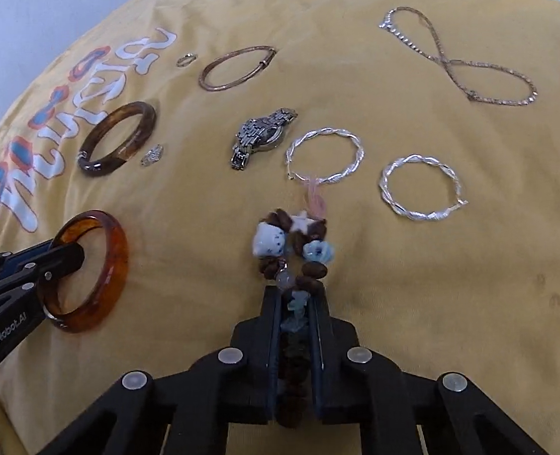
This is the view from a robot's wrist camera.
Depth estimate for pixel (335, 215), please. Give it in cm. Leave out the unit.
13.3
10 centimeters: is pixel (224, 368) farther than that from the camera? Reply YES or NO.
NO
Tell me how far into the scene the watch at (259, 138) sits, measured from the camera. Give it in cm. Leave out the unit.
16.9
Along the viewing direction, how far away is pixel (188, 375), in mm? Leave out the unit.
68
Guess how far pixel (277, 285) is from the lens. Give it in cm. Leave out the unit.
11.2
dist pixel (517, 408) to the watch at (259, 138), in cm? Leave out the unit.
18.0
